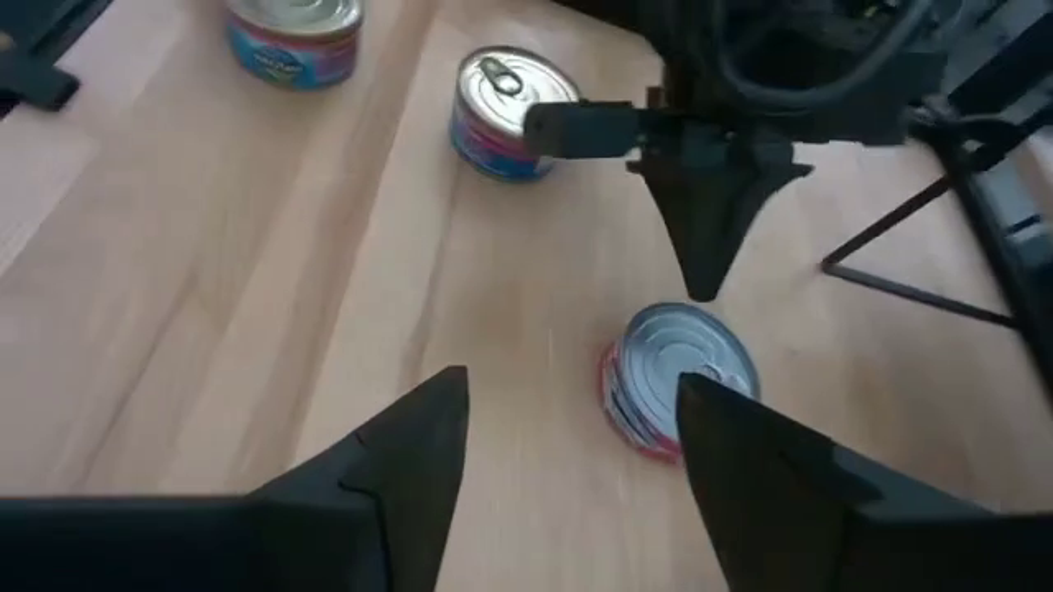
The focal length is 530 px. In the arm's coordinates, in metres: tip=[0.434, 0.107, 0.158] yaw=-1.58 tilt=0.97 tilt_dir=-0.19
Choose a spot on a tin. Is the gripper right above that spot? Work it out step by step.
Tin: pixel (510, 79)
Going straight down, the gripper lands at: (461, 531)
Error right in the image ≈ 0.003 m
Error up in the image ≈ 0.261 m
Image right, in the arm's axes = (cos(yaw), sin(yaw)) = (cos(-1.58), sin(-1.58)) = (-0.009, -1.000)
Image up, in the arm's axes = (-sin(yaw), cos(yaw)) = (1.000, -0.009)
Move = error right × image right + error up × image up = 0.003 × (-0.009, -1.000) + 0.261 × (1.000, -0.009) = (0.261, -0.005) m
New position = tip + move = (0.434, 0.107) + (0.261, -0.005) = (0.695, 0.102) m
Length of the move = √(0.261² + (-0.005)²) = 0.261 m
Lined up (within 0.02 m)? 0.261 ≥ 0.02, so no
